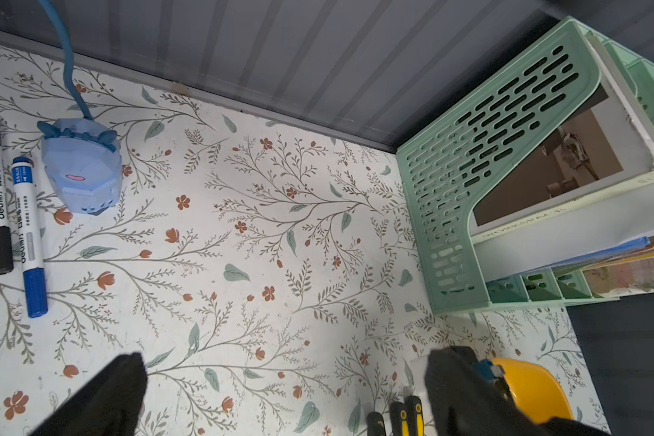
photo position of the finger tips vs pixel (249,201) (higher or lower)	lower
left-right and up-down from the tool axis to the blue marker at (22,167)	left 24cm, down 3cm
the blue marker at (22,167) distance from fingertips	33cm
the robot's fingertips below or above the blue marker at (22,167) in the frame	below
